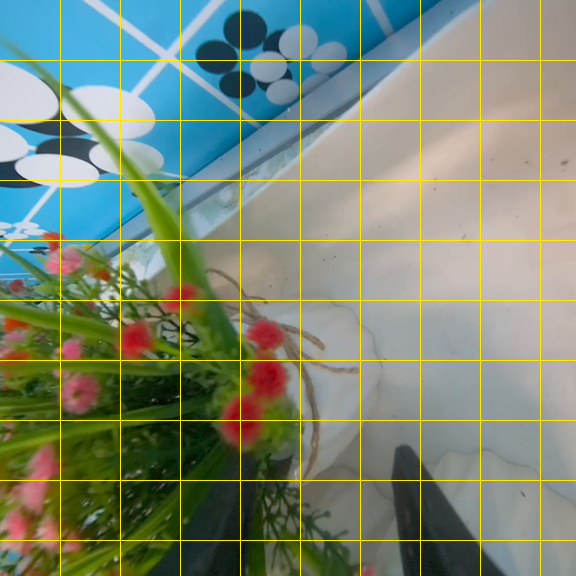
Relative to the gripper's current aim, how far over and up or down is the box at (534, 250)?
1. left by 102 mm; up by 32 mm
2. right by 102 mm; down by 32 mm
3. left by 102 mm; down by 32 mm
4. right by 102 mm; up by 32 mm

4.

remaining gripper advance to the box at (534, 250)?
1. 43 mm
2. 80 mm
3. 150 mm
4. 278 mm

2.

